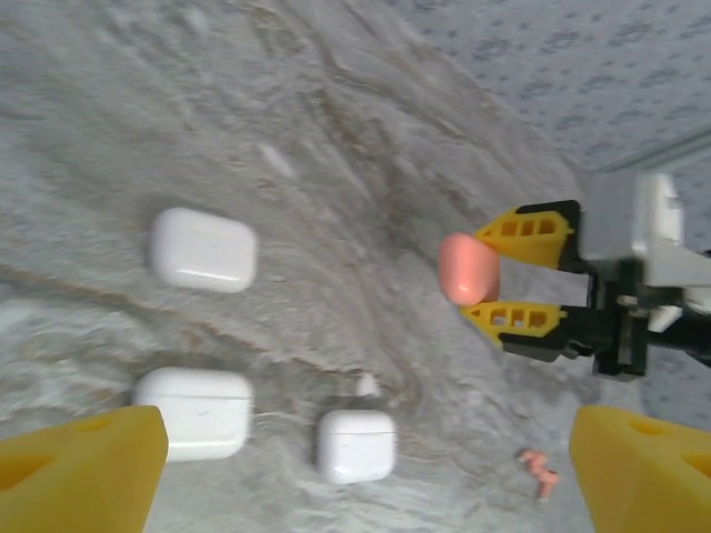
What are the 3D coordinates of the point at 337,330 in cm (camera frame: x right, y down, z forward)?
(-1.7, 4.6, 31.6)

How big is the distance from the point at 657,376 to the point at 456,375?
544 millimetres

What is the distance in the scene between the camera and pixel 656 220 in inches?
6.93

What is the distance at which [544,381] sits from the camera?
496 mm

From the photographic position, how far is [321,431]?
274 millimetres

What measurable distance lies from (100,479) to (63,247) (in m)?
0.184

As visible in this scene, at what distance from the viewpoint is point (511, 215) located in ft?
0.916

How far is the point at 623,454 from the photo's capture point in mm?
72

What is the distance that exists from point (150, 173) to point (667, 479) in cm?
26.9

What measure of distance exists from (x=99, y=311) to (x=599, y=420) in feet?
0.732

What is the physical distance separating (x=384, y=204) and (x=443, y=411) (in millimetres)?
186

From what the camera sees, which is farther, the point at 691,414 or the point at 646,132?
the point at 646,132

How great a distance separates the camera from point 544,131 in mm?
739

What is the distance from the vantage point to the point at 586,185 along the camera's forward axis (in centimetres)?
78.5

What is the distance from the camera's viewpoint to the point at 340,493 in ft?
0.924

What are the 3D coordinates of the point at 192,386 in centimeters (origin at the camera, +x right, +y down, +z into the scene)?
(-8.5, 6.0, 21.9)

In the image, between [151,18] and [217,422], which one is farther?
[151,18]

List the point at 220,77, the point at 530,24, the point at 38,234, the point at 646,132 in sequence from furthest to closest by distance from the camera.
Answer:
the point at 646,132 > the point at 530,24 > the point at 220,77 > the point at 38,234

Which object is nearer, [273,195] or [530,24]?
[273,195]

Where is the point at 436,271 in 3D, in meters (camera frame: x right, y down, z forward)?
(0.071, 0.004, 0.414)

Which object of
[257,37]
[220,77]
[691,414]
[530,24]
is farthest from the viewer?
[691,414]

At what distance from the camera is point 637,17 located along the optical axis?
53.2 centimetres
